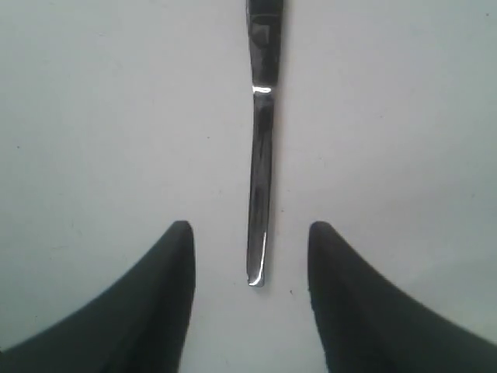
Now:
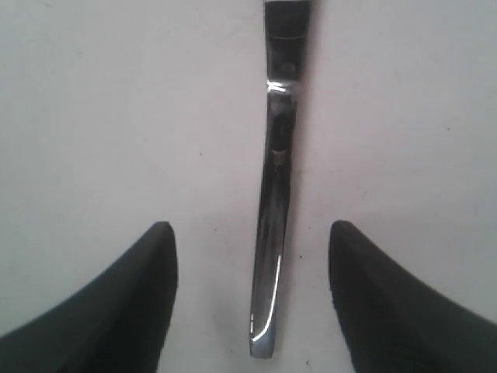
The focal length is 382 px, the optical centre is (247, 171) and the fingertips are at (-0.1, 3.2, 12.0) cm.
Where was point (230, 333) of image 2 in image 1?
[232, 271]
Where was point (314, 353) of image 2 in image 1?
[296, 286]
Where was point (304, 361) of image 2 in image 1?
[289, 290]
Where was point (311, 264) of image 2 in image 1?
[291, 216]
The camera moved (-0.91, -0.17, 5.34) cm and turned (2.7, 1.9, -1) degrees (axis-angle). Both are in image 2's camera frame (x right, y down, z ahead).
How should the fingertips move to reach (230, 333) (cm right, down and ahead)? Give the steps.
Match in image 1: (232, 271)
Lens distortion: small
With the camera's turn undone = (232, 271) rotated by (-2.7, -1.9, 1) degrees = (217, 290)
Parallax in y = 290 − 333 = -43 px
Pixels from centre = 290 − 171 = 119 px
Depth = (focal length × move down − pixels from centre × move ahead) / parallax = (382 × (-0.17) − 119 × 5.34) / (-43) = (-64.94 − 635.46) / (-43) = -700.4 / (-43) = 16.3 cm
Right of the camera = (x − centre x) × depth / focal length = (230 − 247) × 16.3 / 382 = -0.7 cm
Down from the camera = (y − centre y) × depth / focal length = (333 − 171) × 16.3 / 382 = 6.9 cm
From the fingertips = (right, down, depth) − fingertips = (-0.7, 6.9, 16.3) − (-0.1, 3.2, 12.0) = (-0.6, 3.7, 4.3) cm
If I closed now, would that point be between the fingertips? no
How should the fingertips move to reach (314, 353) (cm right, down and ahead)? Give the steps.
Match in image 1: (296, 286)
Lens distortion: small
With the camera's turn undone = (296, 286) rotated by (-2.7, -1.9, 1) degrees = (282, 306)
Parallax in y = 306 − 353 = -47 px
Pixels from centre = 306 − 171 = 135 px
Depth = (focal length × move down − pixels from centre × move ahead) / parallax = (382 × (-0.17) − 135 × 5.34) / (-47) = (-64.94 − 720.9) / (-47) = -785.84 / (-47) = 16.7 cm
Right of the camera = (x − centre x) × depth / focal length = (314 − 247) × 16.7 / 382 = 2.9 cm
Down from the camera = (y − centre y) × depth / focal length = (353 − 171) × 16.7 / 382 = 8.0 cm
From the fingertips = (right, down, depth) − fingertips = (2.9, 8.0, 16.7) − (-0.1, 3.2, 12.0) = (3.0, 4.8, 4.7) cm
If I closed now, would that point be between the fingertips? no
